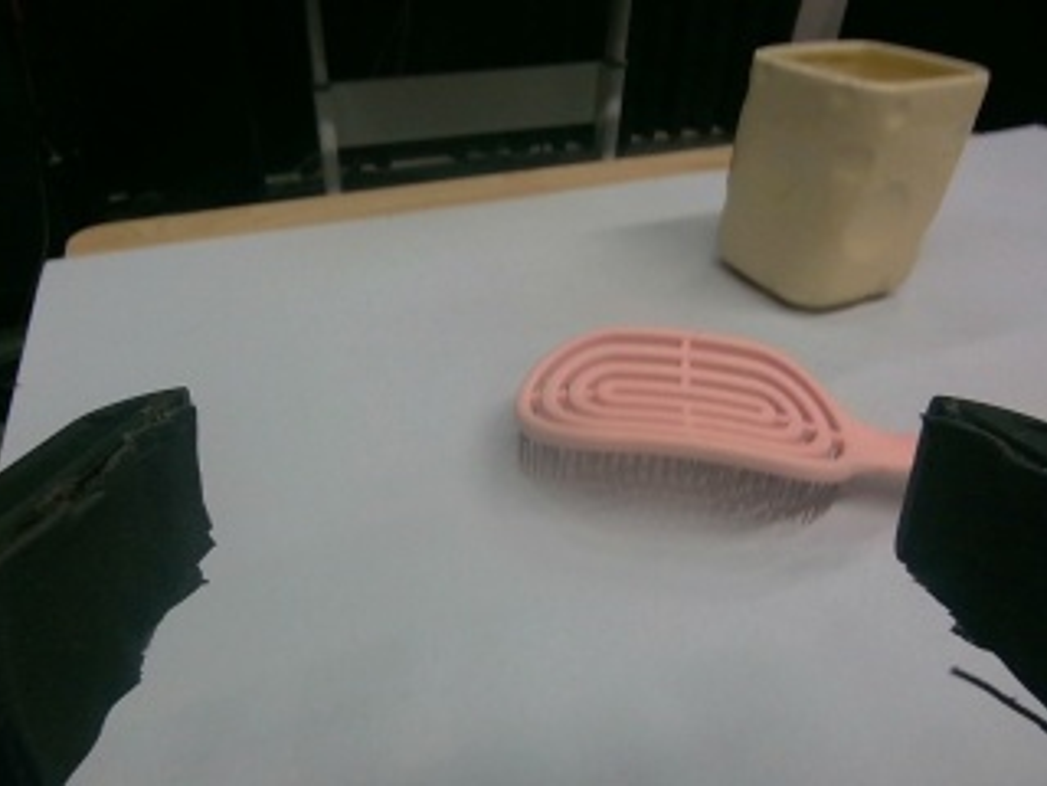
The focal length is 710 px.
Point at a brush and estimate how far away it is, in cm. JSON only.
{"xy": [678, 414], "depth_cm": 24.1}
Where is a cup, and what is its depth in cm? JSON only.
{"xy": [858, 116], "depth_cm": 30.2}
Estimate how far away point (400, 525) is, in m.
0.245
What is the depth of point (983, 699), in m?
0.196
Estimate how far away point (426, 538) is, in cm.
24.1
